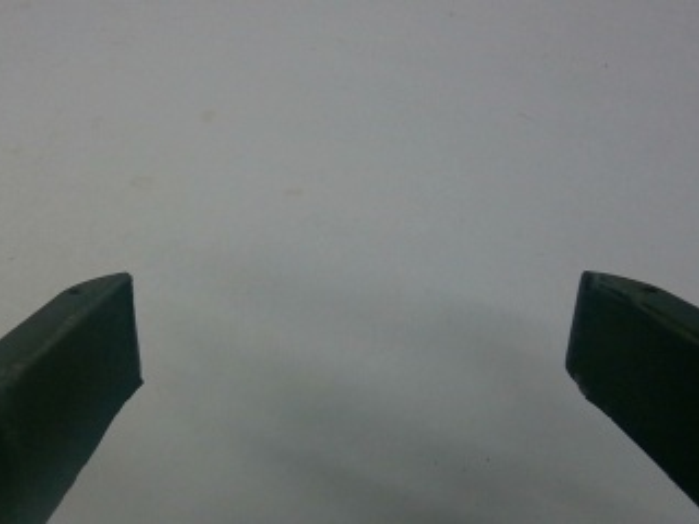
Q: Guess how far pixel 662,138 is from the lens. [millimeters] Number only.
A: 197
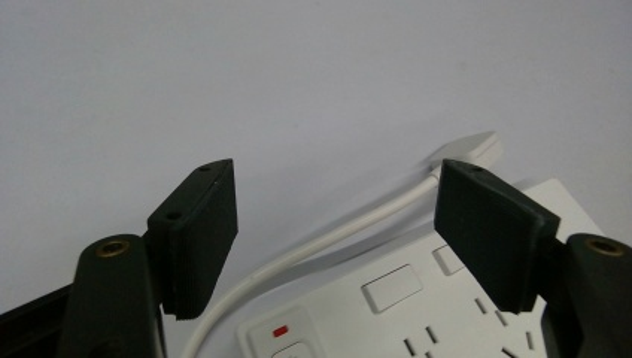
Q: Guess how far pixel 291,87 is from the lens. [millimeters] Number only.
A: 245
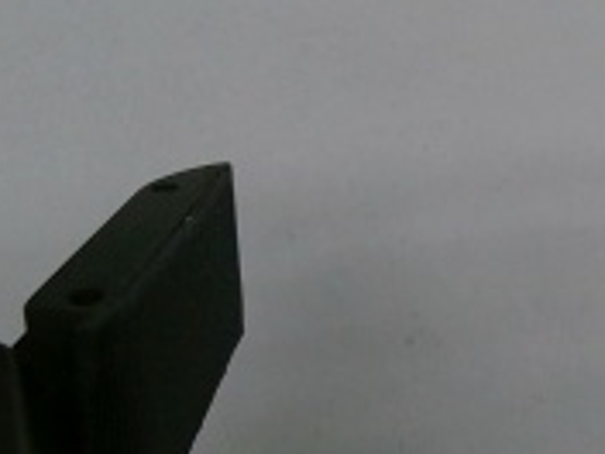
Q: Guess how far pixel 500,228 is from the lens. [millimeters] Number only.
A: 160
